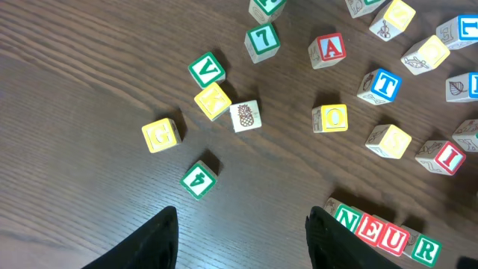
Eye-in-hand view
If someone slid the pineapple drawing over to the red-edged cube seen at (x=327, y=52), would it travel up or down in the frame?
Up

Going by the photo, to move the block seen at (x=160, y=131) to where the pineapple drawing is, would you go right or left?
Right

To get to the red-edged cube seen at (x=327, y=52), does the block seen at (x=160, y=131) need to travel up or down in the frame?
Up

